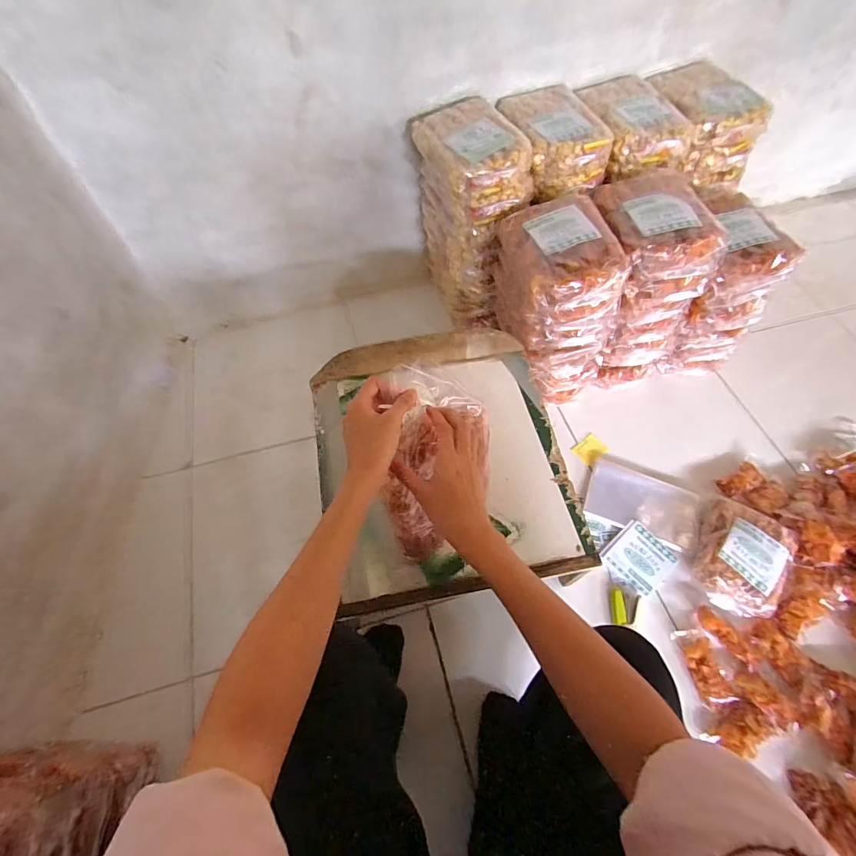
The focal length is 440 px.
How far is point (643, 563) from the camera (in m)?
0.79
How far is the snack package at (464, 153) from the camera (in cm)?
82.8
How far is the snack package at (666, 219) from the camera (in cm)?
75.1
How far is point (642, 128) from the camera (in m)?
0.84
